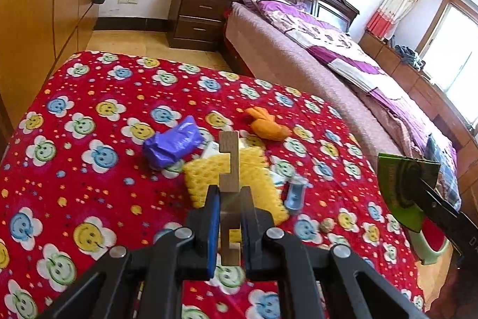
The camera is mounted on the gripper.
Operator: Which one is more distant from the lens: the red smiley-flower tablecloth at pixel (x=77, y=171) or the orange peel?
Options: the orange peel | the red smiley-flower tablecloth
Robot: the orange peel
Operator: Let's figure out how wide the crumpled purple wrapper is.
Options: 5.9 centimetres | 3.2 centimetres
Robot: 3.2 centimetres
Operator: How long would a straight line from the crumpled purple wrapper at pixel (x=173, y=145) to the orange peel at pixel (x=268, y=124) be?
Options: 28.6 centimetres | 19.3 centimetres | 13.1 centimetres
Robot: 13.1 centimetres
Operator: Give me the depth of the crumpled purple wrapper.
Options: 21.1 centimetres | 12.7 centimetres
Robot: 21.1 centimetres
